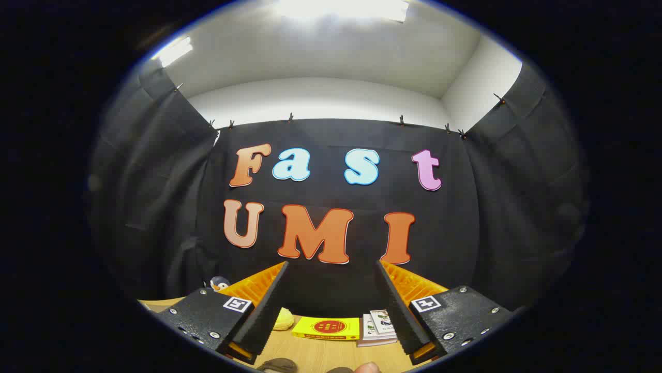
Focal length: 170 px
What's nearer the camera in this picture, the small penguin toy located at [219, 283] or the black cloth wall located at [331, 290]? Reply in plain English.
From the camera's viewpoint, the closer of the small penguin toy located at [219, 283] and the black cloth wall located at [331, 290] is the small penguin toy.
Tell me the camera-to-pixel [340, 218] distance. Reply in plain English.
In this image, the depth of pixel [340, 218] is roughly 0.820 metres.
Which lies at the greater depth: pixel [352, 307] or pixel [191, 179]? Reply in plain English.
In terms of distance to the camera, between pixel [352, 307] and pixel [191, 179] the larger belongs to pixel [191, 179].
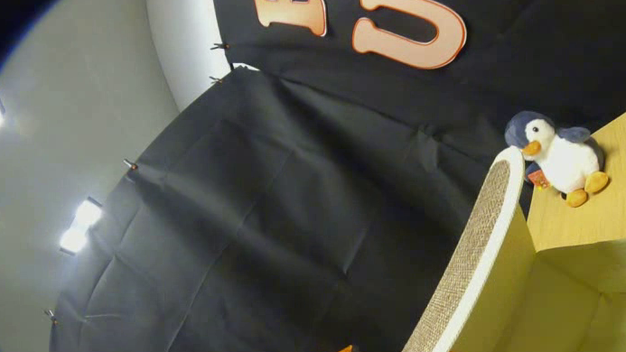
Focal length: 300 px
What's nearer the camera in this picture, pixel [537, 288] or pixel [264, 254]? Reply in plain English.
From the camera's viewpoint, the closer of pixel [537, 288] and pixel [264, 254] is pixel [537, 288].
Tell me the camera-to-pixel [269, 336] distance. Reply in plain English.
In this image, the depth of pixel [269, 336] is roughly 0.720 metres.
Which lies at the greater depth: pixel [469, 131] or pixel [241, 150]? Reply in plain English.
In terms of distance to the camera, between pixel [469, 131] and pixel [241, 150] the larger belongs to pixel [241, 150].
